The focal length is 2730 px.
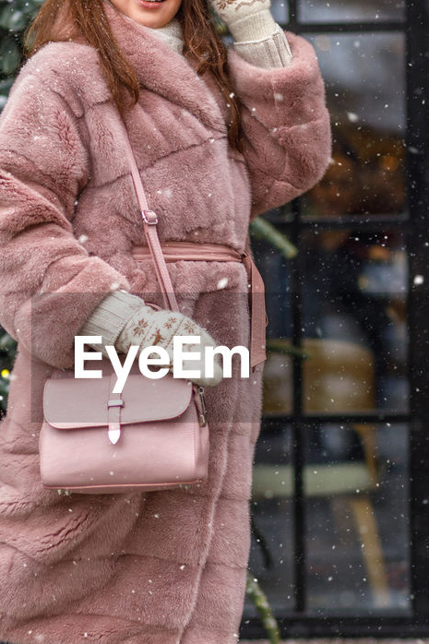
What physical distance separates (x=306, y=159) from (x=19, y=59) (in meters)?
2.15

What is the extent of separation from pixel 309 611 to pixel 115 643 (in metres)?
3.79

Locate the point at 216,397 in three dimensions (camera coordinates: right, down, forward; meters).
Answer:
(0.00, 0.14, 5.23)

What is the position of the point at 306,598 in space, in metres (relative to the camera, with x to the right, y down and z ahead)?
(0.30, 0.90, 8.91)

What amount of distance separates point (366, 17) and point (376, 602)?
189 centimetres

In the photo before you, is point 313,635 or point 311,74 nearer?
point 311,74

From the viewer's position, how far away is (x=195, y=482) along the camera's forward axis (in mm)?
4759

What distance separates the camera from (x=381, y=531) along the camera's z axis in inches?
351

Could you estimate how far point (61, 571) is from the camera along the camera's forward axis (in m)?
5.12

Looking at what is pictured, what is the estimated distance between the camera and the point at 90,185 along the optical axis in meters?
5.00

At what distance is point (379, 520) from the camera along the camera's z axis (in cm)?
890

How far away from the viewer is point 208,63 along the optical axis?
208 inches

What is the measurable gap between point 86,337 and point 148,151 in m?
0.45

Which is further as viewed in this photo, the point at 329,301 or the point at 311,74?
the point at 329,301

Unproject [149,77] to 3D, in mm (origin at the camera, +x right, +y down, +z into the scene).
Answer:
(-120, -456, 5091)

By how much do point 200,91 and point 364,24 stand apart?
3.56 m

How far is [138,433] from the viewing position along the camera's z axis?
4703mm

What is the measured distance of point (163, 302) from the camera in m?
4.96

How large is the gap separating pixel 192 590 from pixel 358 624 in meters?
3.72

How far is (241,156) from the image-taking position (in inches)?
213
